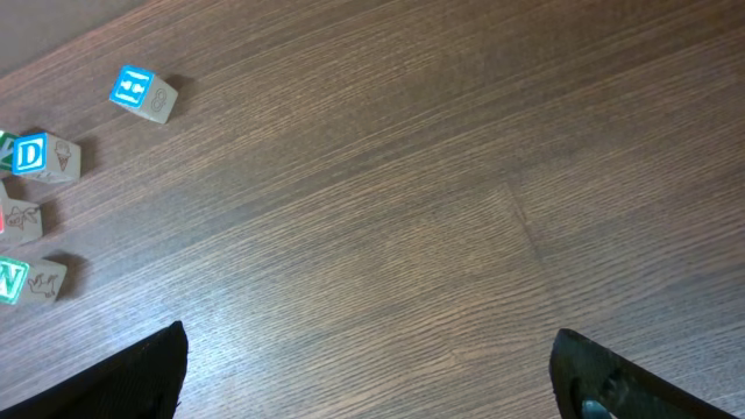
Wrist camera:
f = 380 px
Going by the hand-eye camera, the hand must shift toward the cube at pixel (x=143, y=93) up.
The fingertips would come level with the cube at pixel (x=143, y=93) after a forward move of 8.8 in.
The TCP must translate sideways to align with the cube at pixel (x=143, y=93), by 6.8 in left.
